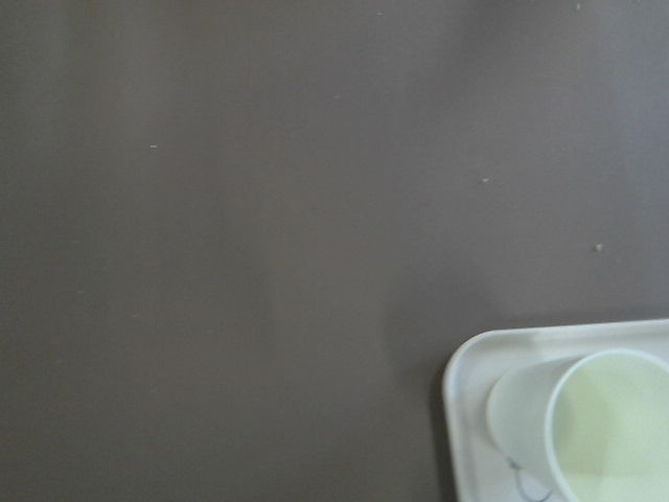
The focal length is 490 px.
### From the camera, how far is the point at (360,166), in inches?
About 11.8 inches.

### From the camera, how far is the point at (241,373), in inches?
About 10.6 inches.

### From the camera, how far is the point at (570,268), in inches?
About 12.0 inches.

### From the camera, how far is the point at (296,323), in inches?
About 11.0 inches.

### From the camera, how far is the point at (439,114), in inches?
About 12.3 inches.

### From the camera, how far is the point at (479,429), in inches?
About 10.9 inches.

